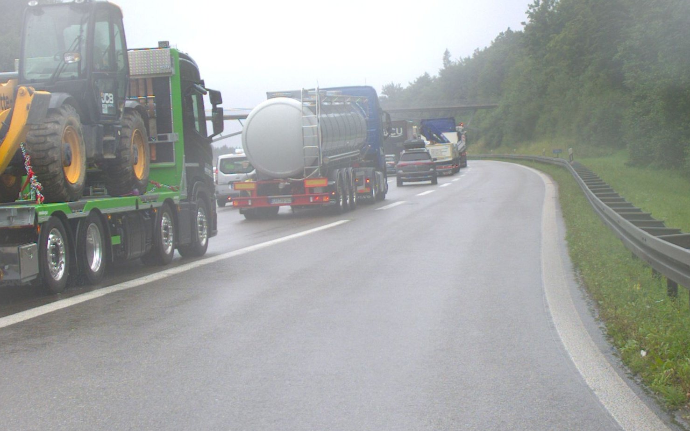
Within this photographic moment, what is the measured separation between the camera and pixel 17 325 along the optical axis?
14.4m

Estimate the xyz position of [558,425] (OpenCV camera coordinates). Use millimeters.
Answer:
(1208, 1182, 9130)

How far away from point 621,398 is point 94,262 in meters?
9.95

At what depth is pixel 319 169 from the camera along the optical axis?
39395 mm

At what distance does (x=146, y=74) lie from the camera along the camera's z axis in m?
23.6

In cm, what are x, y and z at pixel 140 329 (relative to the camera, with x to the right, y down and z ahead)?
(-178, 98, 1388)

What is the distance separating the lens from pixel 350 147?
43.7 m

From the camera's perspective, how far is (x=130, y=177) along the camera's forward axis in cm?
2117

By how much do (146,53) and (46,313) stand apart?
8341 millimetres

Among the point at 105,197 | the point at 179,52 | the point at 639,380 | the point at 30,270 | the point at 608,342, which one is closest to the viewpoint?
the point at 639,380

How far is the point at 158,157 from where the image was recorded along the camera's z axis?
22100mm

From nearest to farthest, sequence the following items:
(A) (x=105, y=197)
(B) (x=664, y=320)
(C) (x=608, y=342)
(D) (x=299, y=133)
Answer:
(B) (x=664, y=320), (C) (x=608, y=342), (A) (x=105, y=197), (D) (x=299, y=133)

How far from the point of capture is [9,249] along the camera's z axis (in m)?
17.0

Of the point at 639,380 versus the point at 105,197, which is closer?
the point at 639,380

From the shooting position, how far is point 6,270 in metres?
16.4

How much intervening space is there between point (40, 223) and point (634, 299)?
653 centimetres

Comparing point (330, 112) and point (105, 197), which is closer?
point (105, 197)

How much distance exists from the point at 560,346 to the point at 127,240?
28.8 ft

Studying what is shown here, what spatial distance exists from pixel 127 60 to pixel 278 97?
18.8m

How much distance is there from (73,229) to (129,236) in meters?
2.25

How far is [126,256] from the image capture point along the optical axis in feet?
67.3

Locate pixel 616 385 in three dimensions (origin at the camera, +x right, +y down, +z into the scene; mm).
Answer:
(1799, 1116, 10652)

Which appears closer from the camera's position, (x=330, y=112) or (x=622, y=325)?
(x=622, y=325)
